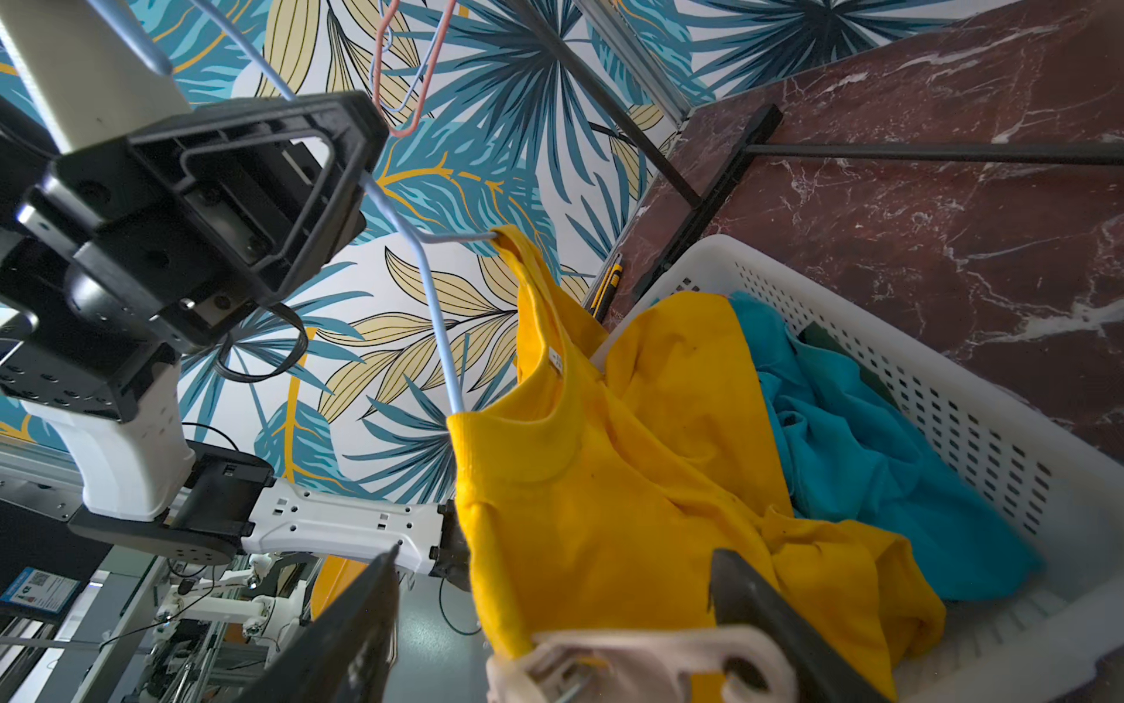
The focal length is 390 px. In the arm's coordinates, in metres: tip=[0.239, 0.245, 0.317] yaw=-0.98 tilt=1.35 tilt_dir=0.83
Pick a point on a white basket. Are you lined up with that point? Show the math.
White basket: pixel (1020, 648)
Where the gripper would land if lowered straight down: (913, 697)
Gap right in the picture ≈ 0.064 m
Gap up in the picture ≈ 0.003 m
Picture right, in the arm's axes = (cos(yaw), sin(yaw)) = (cos(-0.98), sin(-0.98)) = (0.557, -0.830)
Picture up, in the arm's axes = (-sin(yaw), cos(yaw)) = (0.830, 0.557)
Move = gap right * picture right + gap up * picture up = 0.064 * (0.557, -0.830) + 0.003 * (0.830, 0.557) = (0.038, -0.051) m
Goal = tip + move = (0.239, 0.245) + (0.038, -0.051) = (0.277, 0.194) m
Length of the move = sqrt(0.038^2 + (-0.051)^2) = 0.064 m
Lined up (within 0.02 m)? 0.064 >= 0.02, so no
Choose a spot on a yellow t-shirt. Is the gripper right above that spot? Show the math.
Yellow t-shirt: pixel (677, 489)
Where the gripper would land if lowered straight down: (913, 697)
Gap right in the picture ≈ -0.034 m
Gap up in the picture ≈ 0.077 m
Picture right, in the arm's axes = (cos(yaw), sin(yaw)) = (cos(-0.98), sin(-0.98)) = (0.557, -0.830)
Picture up, in the arm's axes = (-sin(yaw), cos(yaw)) = (0.830, 0.557)
Move = gap right * picture right + gap up * picture up = -0.034 * (0.557, -0.830) + 0.077 * (0.830, 0.557) = (0.045, 0.071) m
Goal = tip + move = (0.239, 0.245) + (0.045, 0.071) = (0.284, 0.316) m
Length of the move = sqrt(0.045^2 + 0.071^2) = 0.084 m
Lined up (within 0.02 m)? 0.084 >= 0.02, so no
